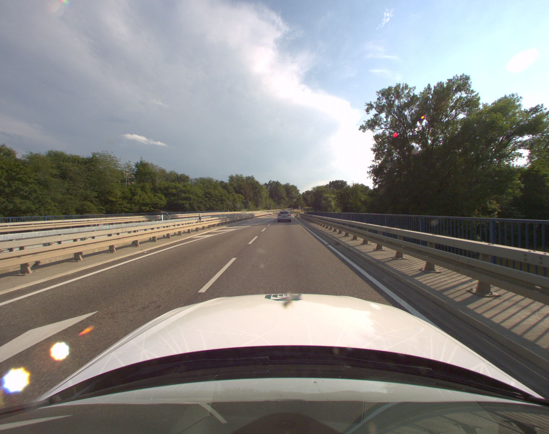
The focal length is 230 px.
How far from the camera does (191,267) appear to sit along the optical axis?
245 inches

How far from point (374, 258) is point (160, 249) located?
7749mm

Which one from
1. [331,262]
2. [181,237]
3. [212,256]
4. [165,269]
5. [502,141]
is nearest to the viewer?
[165,269]

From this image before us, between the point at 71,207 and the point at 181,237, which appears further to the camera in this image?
the point at 71,207

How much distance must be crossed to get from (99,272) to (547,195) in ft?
276

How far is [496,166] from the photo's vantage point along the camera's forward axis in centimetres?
5274

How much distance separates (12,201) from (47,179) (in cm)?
885

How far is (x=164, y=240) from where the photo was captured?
1101 centimetres

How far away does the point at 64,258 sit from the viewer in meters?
7.35

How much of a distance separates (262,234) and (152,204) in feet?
217

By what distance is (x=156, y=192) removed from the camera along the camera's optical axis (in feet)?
250

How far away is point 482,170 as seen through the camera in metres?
46.8

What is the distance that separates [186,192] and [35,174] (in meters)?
37.4

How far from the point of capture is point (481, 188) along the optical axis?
42019 mm

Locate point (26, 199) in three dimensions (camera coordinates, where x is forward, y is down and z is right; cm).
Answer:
(4476, -342, -4785)

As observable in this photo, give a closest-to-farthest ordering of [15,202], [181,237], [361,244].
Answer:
[361,244], [181,237], [15,202]

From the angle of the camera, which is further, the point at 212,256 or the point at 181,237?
the point at 181,237

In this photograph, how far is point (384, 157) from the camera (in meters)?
45.1

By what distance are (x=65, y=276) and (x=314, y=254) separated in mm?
6649

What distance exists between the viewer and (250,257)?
7.32 m

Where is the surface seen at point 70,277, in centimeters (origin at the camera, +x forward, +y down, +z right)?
(548, 138, -477)

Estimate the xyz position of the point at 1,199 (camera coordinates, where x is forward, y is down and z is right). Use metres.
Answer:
(39.80, -2.96, -46.63)
